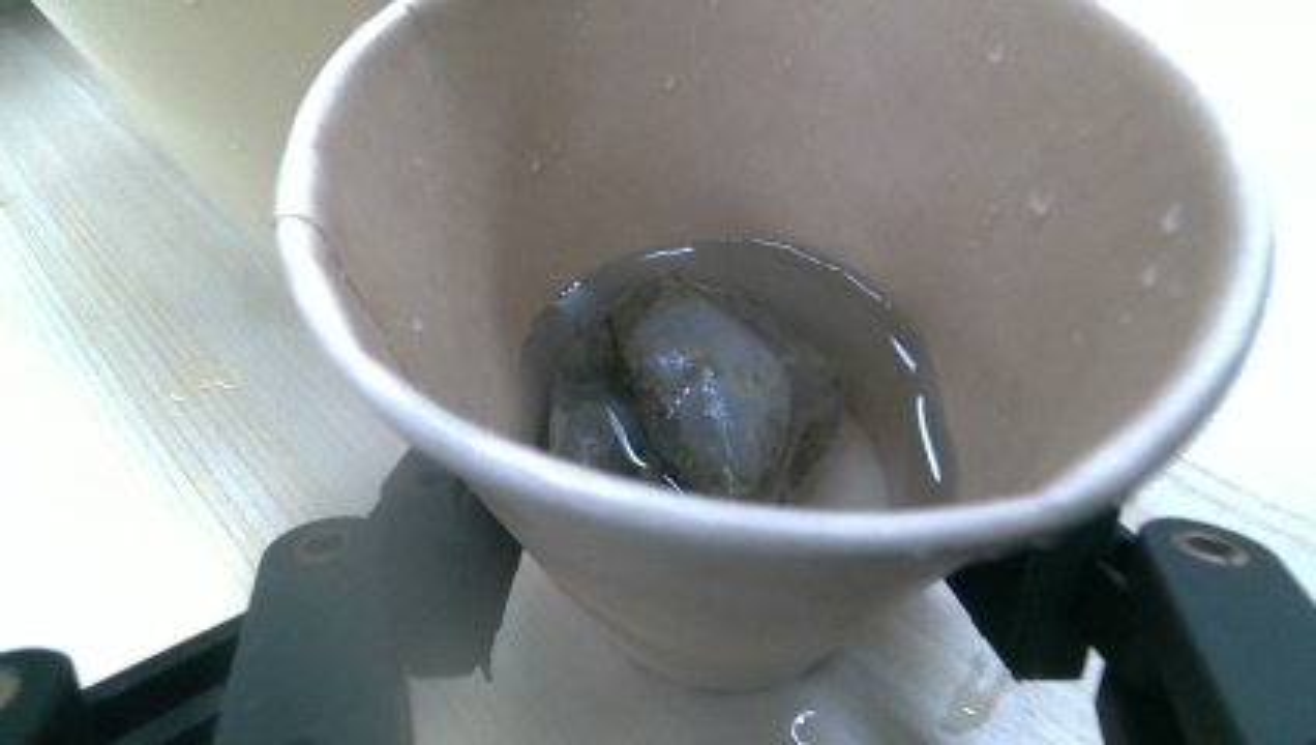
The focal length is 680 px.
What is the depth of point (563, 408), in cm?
9.3
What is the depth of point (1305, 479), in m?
0.117
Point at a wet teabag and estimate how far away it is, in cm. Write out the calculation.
Position in the image: (687, 417)
Opposite edges: (566, 352), (835, 425)
Apparent size = sqrt((835 - 566)^2 + (425 - 352)^2) = 279 px
Physical size: about 3.9 cm
Depth = focal length * physical size / apparent size = 680 * 3.9 / 279 = 9.5 cm
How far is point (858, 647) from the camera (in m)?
0.106
